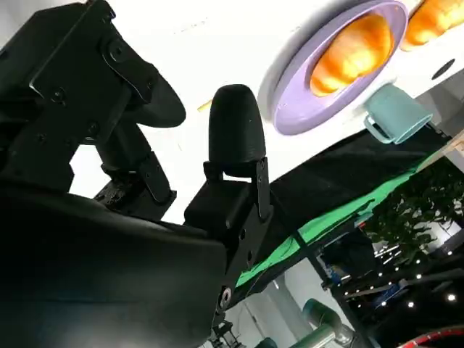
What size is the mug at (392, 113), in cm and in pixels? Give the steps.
Actual size ≈ 10.8 cm
Edges: (373, 94), (412, 134)
Size in the image = √((412 − 373)² + (134 − 94)²) = 56 px
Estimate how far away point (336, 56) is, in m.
0.304
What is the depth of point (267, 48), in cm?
27.3
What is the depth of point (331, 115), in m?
0.434
